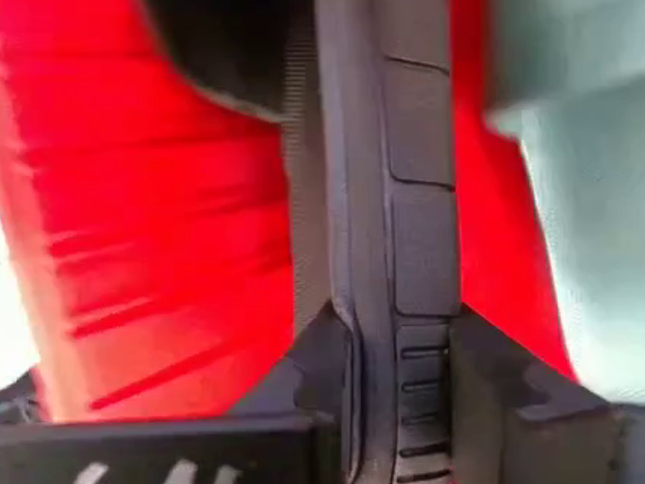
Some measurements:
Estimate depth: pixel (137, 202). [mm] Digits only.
183
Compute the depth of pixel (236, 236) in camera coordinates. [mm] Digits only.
213
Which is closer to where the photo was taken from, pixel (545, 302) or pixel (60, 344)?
pixel (60, 344)
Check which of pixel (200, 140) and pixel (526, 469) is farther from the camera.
pixel (200, 140)
